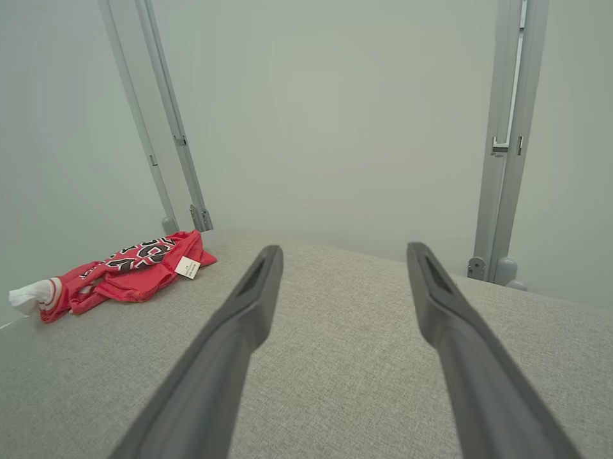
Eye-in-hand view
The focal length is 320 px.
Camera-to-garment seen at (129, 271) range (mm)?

496 mm

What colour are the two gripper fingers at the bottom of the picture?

Dark grey

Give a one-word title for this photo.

Laundry

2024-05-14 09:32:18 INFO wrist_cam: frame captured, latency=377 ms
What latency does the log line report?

377 ms

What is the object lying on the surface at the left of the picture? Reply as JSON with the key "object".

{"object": "crumpled piece of clothing or fabric"}

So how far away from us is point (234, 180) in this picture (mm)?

1086 mm

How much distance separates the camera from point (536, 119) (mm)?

528 mm

